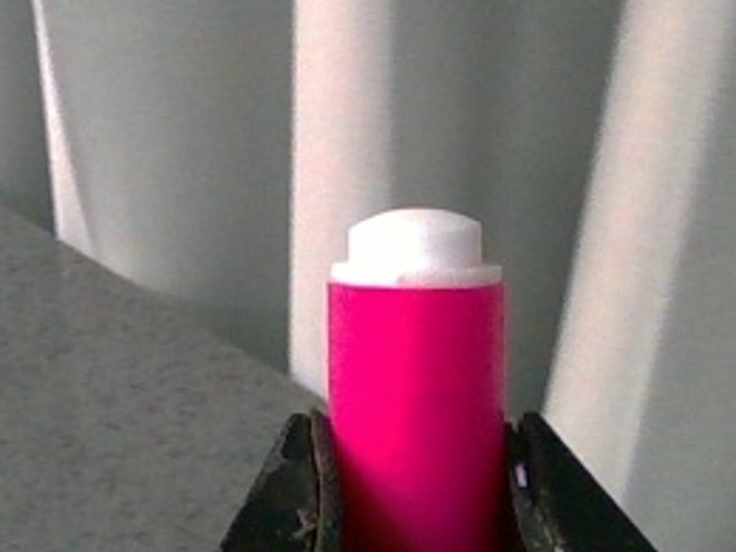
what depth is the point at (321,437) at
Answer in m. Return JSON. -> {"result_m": 0.094}
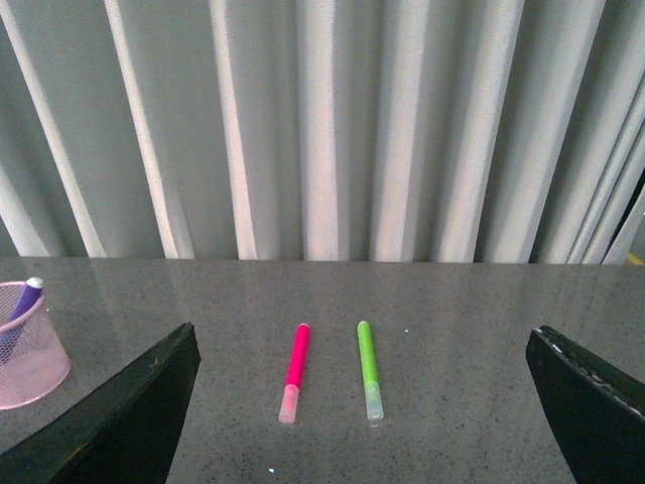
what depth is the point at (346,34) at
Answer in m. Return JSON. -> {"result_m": 0.499}
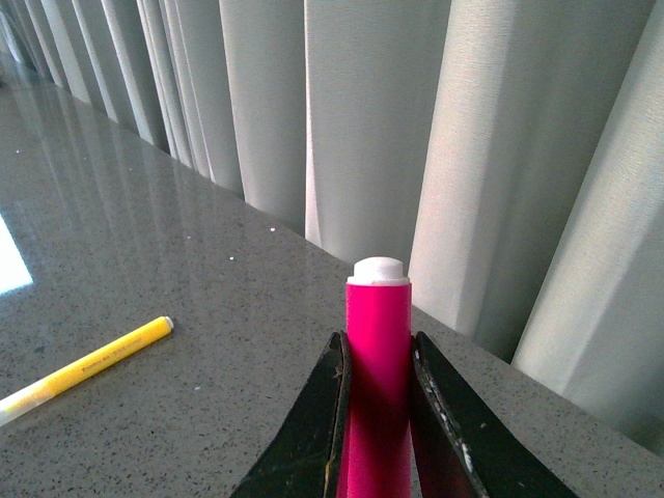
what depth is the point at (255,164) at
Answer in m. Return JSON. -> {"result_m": 0.492}
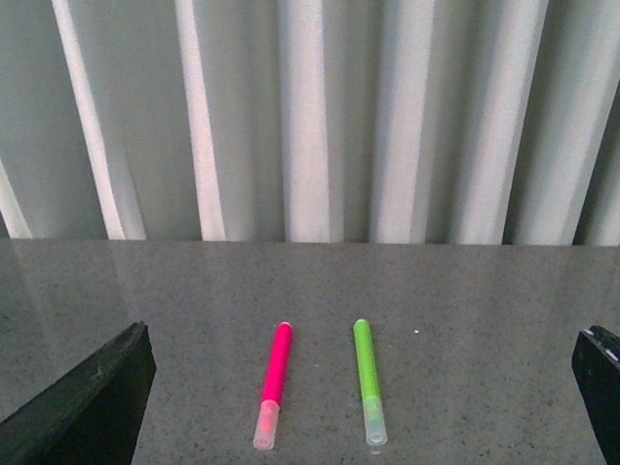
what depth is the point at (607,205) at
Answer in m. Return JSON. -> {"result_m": 0.626}
